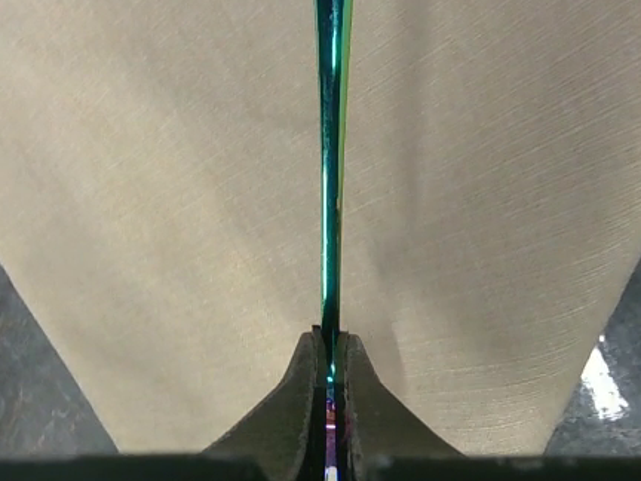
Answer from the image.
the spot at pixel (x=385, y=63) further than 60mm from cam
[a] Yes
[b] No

a

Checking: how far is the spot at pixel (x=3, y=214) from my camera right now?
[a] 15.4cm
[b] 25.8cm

b

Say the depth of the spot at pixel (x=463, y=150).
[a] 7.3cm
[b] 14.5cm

b

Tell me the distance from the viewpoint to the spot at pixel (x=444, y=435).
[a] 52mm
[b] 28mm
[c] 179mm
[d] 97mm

c

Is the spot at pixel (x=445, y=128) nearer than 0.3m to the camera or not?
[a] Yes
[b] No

a

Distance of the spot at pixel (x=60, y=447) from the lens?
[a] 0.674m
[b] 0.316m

b

